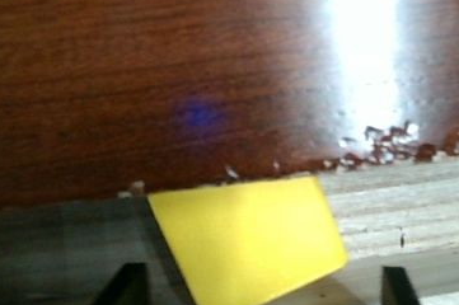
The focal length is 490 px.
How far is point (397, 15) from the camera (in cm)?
11.8
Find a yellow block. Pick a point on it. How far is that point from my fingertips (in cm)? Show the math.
Where the fingertips would meet: pixel (268, 286), depth ≈ 16.4 cm
Yellow block: pixel (253, 242), depth ≈ 16.3 cm
Forward = object depth − fingertip depth = 16.3 − 16.4 = -0.1 cm
Right of the fingertips ≈ -0.5 cm
Down from the fingertips ≈ -1.5 cm
Straight-line distance = √(forward² + right² + down²) = √((-0.1)² + (-0.5)² + (-1.5)²) = 1.6 cm
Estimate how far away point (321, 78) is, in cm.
11.6
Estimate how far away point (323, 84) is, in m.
0.116
